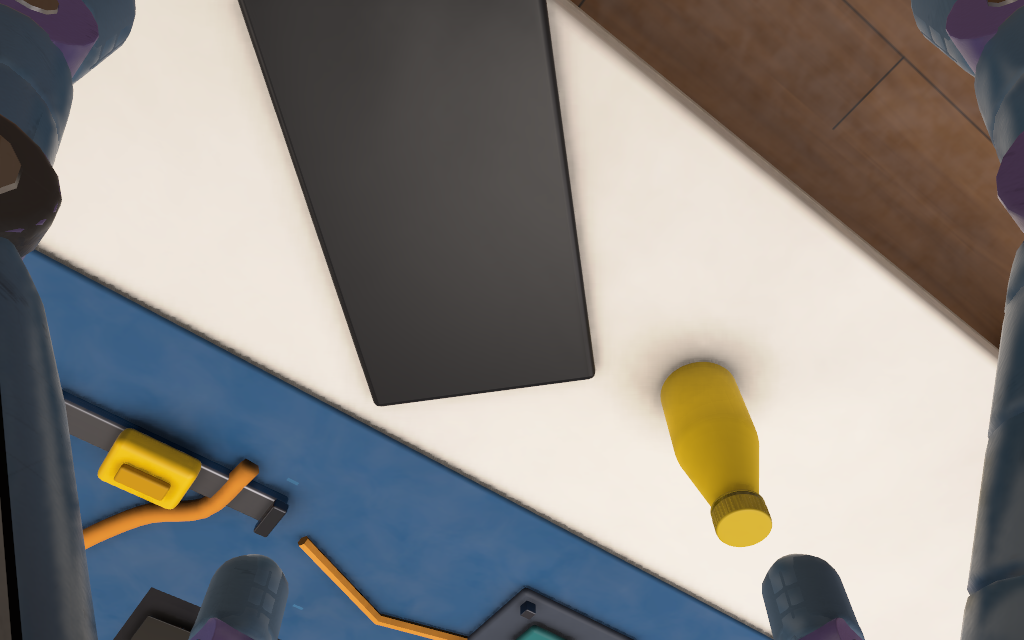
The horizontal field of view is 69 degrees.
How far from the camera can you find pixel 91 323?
49.7cm

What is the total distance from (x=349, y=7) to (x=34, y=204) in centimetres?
34.7

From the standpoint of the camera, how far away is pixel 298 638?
0.678 metres

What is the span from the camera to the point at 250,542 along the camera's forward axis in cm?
61.0

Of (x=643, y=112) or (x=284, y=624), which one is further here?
(x=284, y=624)

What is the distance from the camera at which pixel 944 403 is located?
0.541 meters

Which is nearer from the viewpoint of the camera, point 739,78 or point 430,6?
point 430,6

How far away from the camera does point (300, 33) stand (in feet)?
1.297

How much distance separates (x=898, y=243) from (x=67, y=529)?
4.727 ft

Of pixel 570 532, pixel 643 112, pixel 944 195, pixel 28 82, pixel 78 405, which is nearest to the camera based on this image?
pixel 28 82

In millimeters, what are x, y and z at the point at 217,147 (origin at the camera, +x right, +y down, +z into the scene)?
(-174, -102, 440)

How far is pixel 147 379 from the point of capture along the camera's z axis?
52.1 cm

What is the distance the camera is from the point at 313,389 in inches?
21.09

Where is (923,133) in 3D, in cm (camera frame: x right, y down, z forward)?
(66.3, -30.0, 119.9)

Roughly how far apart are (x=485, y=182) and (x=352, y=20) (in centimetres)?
11.3

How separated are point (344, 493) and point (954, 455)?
0.469m

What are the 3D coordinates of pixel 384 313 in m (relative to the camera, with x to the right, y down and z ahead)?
(-0.084, -0.004, 0.488)

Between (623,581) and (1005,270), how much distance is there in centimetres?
109.7

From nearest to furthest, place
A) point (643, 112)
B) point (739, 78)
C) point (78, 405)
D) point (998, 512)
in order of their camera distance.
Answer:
point (998, 512), point (643, 112), point (78, 405), point (739, 78)

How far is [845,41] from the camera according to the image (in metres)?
1.124

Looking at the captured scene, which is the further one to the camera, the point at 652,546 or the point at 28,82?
the point at 652,546

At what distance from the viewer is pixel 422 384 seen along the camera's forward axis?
1.704ft

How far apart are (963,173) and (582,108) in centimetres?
108.1
